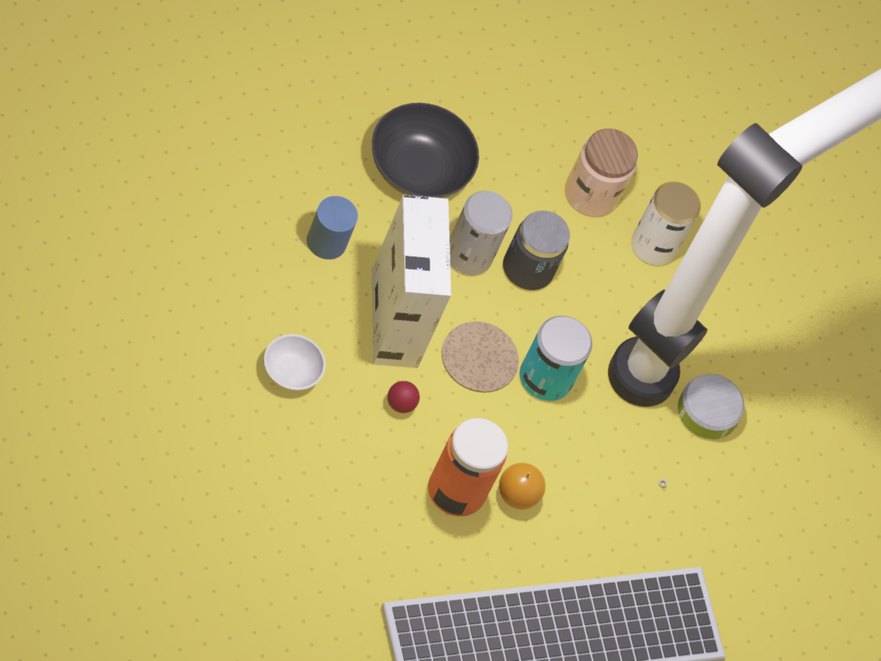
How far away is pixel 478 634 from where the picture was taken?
5.064 meters

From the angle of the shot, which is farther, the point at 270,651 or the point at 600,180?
the point at 600,180

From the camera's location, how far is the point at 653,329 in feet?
16.969

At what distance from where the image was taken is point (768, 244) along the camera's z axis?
546.5 cm

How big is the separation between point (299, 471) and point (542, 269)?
17.30 inches

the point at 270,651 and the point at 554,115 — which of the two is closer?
the point at 270,651

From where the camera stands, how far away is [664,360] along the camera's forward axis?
5190 mm

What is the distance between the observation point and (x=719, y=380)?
530.2 centimetres

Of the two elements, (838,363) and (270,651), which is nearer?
(270,651)

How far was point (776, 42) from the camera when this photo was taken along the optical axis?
18.475 feet

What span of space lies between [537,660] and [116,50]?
3.370 ft

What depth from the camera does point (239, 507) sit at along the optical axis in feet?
16.717

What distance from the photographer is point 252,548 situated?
16.636 ft

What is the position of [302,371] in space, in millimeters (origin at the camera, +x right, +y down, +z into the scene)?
(-180, 54, 5205)

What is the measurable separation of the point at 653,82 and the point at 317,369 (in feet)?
2.300

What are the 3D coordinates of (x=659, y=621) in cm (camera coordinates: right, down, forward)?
(28.3, 37.5, 513.0)

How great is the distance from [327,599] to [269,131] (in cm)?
69.2
